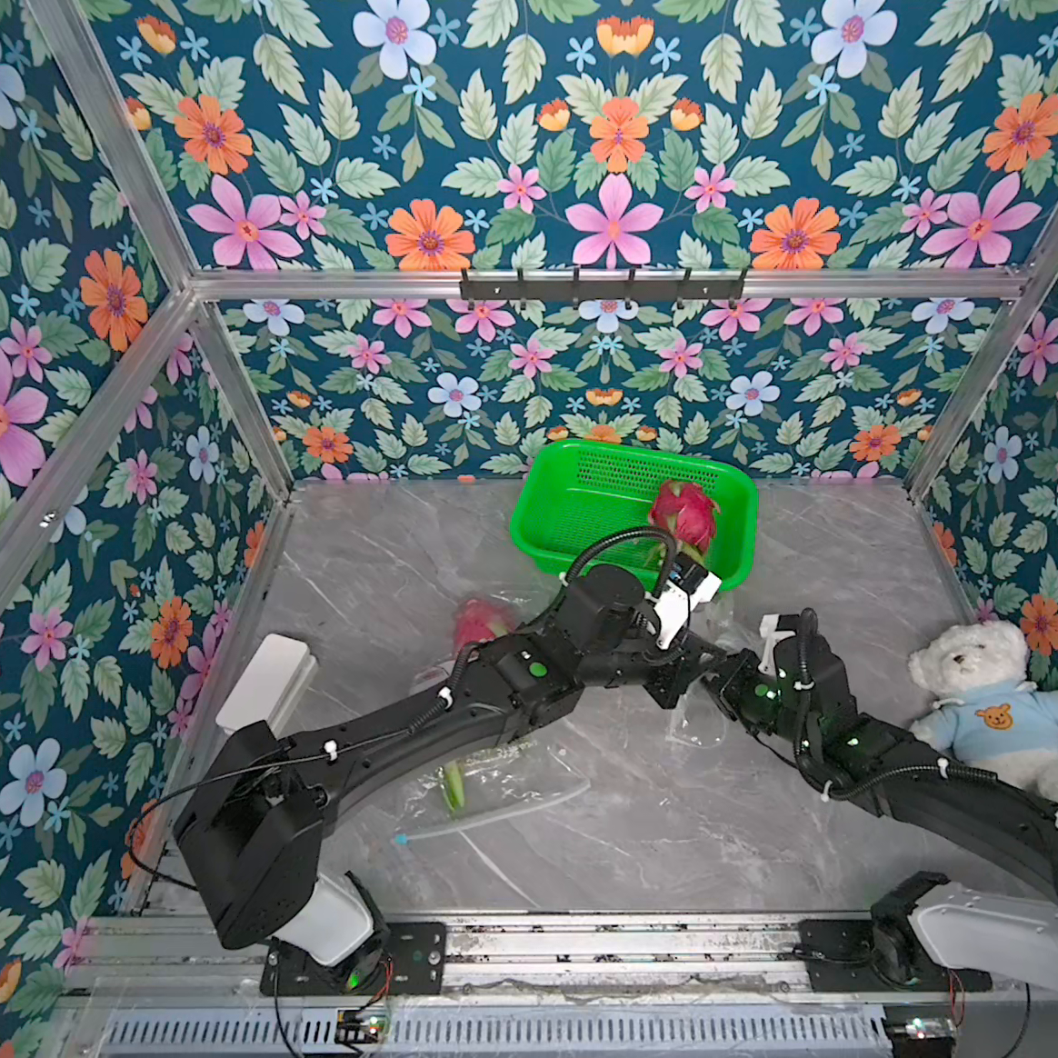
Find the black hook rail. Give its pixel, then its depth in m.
(629, 289), 0.932 m
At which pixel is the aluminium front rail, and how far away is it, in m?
(144, 986), 0.742 m
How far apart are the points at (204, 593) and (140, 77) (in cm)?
67.3
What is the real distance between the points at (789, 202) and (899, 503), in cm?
59.2
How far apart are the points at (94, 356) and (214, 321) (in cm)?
22.5
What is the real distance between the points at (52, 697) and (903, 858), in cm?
101.8
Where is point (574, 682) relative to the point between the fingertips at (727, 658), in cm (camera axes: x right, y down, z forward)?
-16.8, -0.1, -12.8
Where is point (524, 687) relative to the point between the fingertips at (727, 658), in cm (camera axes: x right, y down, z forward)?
-21.1, -0.3, -16.4
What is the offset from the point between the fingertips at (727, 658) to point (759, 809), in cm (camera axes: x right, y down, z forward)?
7.4, 21.9, 13.5
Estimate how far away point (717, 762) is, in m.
0.898
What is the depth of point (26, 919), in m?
0.695
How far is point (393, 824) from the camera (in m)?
0.847
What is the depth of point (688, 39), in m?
0.731
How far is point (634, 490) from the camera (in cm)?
118.8
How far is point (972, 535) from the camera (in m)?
1.111
